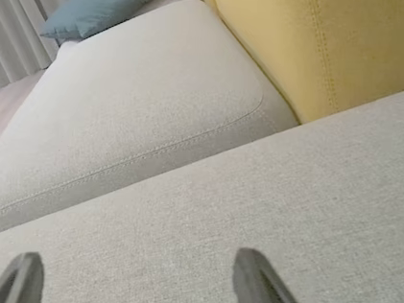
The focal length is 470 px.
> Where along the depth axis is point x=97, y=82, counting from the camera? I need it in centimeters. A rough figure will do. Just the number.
96
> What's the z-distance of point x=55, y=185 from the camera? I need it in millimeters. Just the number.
668
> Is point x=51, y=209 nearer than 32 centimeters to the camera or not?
No
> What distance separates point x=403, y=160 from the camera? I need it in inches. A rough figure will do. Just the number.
14
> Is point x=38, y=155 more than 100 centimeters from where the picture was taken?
No
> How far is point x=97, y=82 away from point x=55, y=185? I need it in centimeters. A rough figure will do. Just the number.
35
